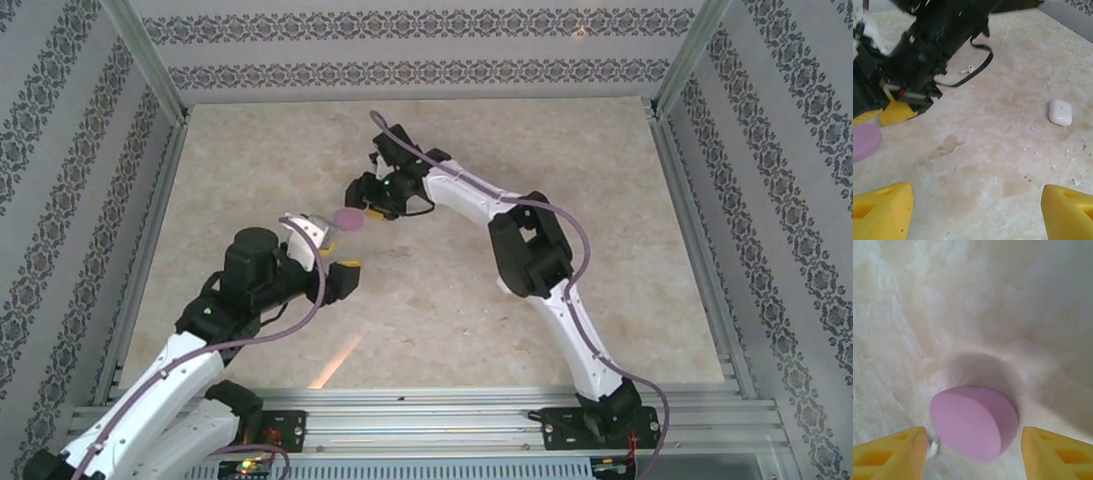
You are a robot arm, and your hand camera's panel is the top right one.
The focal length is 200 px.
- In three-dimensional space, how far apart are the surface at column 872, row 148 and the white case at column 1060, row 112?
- about 0.332 meters
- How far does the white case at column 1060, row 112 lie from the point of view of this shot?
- about 0.378 meters
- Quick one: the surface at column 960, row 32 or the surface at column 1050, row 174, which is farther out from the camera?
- the surface at column 1050, row 174
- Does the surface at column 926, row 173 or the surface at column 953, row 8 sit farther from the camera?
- the surface at column 926, row 173
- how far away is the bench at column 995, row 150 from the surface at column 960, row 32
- about 0.192 meters
